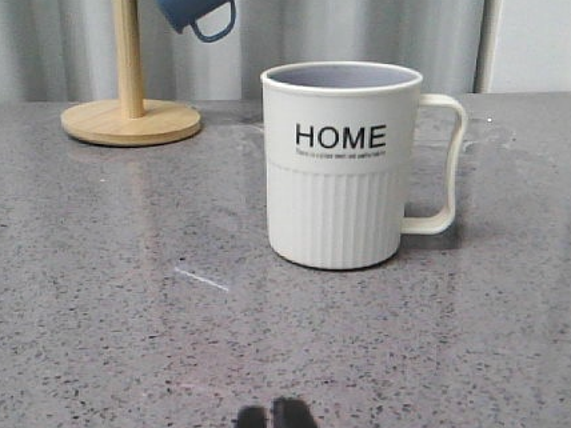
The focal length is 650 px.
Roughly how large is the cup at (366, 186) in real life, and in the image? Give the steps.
Physical span ≈ 11.0 cm
Edge pixels: (362, 63), (370, 264)
Span in pixels = √((370 - 362)² + (264 - 63)²) = 201 px
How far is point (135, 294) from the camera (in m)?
0.322
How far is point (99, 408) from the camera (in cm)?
24.2
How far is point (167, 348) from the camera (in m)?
0.277
